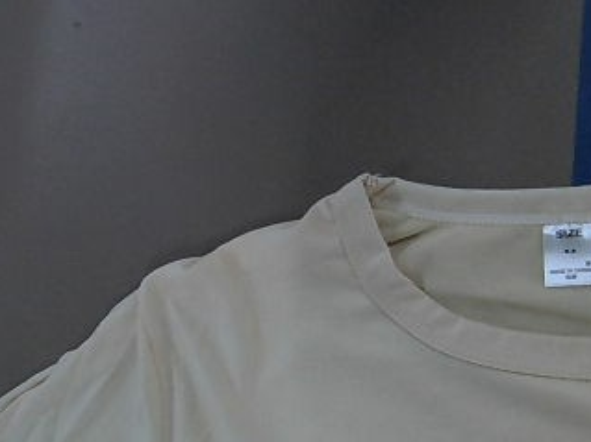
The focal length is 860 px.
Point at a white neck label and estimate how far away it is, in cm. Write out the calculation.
Position in the image: (571, 252)
Opposite edges: (571, 222), (571, 285)
Size in the image = 285 - 222 = 63 px
Actual size: about 2.6 cm
Depth = focal length * actual size / size in the image = 860 * 2.6 / 63 = 35.5 cm
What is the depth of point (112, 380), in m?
0.45
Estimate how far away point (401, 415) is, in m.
0.37
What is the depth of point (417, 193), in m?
0.38
